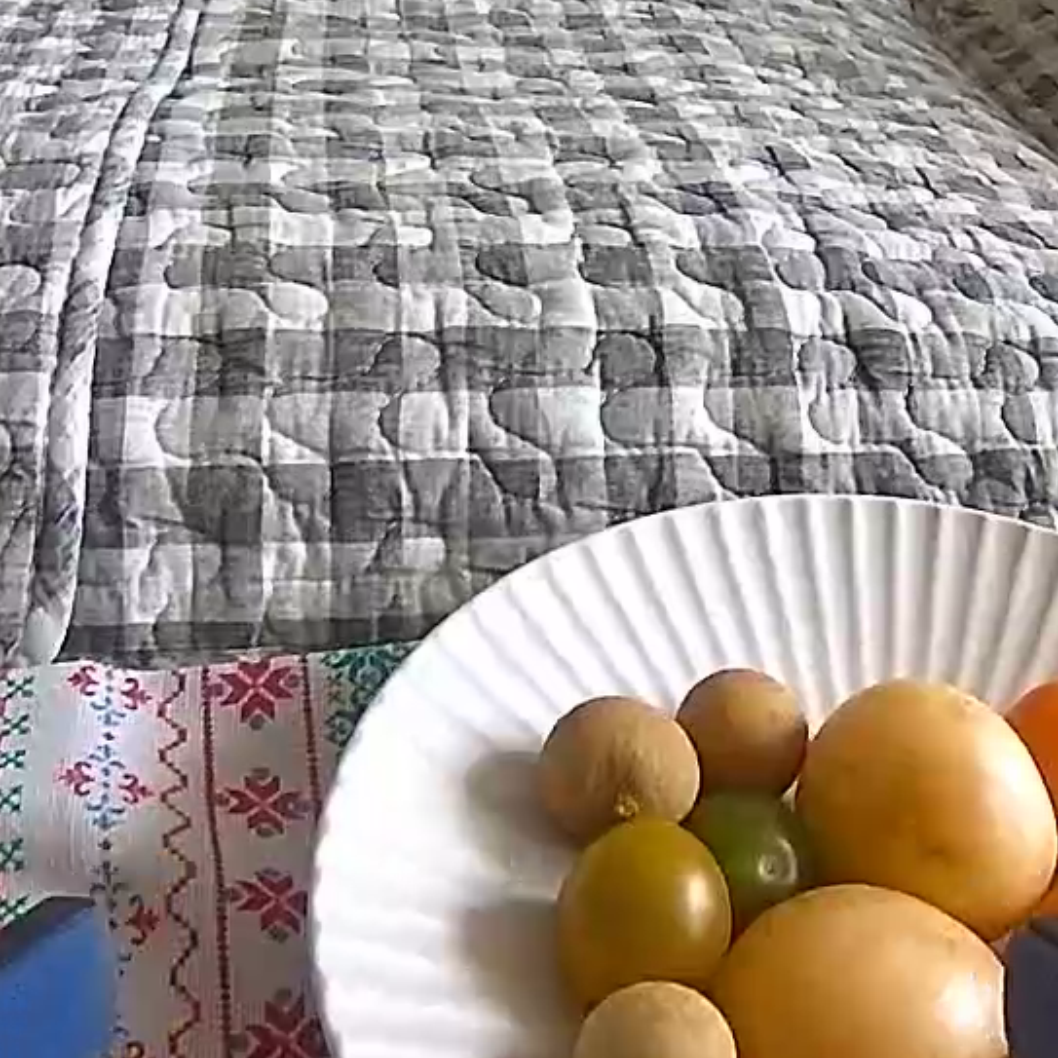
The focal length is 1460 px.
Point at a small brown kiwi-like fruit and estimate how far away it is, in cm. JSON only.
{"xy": [608, 762], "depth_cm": 24.3}
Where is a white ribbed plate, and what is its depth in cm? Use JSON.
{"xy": [435, 875], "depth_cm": 23.4}
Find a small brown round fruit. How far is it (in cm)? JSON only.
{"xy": [653, 1053], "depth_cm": 20.1}
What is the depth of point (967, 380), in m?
0.337
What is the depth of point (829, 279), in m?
0.354
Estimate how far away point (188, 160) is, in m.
0.375
